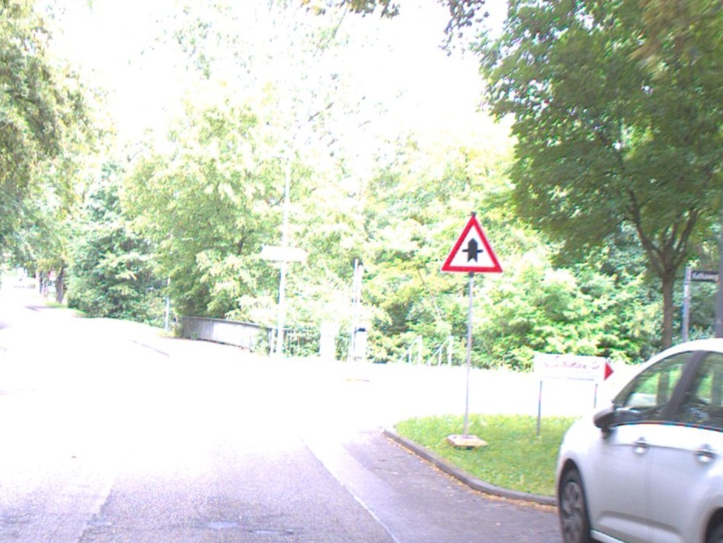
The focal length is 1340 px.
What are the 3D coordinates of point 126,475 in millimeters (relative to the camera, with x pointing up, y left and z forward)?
(-1958, 2369, 13380)

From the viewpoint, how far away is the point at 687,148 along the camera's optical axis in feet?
66.6

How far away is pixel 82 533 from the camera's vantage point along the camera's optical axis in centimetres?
947

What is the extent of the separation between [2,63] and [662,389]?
20263mm

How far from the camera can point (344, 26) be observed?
45.9 feet

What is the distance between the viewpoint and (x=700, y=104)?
20876 millimetres

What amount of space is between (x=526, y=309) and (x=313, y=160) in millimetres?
17597

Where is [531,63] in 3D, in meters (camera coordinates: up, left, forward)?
(3.05, -2.63, 21.22)

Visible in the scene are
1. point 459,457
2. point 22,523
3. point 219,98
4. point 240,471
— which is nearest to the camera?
point 22,523

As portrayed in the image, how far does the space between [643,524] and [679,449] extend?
2.47 ft

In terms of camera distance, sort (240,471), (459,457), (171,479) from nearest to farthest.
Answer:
(171,479), (240,471), (459,457)

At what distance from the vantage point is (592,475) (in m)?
9.01

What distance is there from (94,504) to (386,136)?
61757 millimetres

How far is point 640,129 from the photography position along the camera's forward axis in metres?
24.4

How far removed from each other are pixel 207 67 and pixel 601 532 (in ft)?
197

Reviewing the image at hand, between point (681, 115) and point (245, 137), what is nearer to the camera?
point (681, 115)

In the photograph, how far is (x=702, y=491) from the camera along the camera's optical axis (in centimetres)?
737

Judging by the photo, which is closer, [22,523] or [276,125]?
[22,523]

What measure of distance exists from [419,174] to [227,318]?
44.1 ft

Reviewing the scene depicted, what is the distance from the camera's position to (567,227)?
22.6m

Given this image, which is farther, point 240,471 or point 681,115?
point 681,115

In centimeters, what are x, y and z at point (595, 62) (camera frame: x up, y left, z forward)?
(321, -379, 2233)

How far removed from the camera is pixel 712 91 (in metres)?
21.5
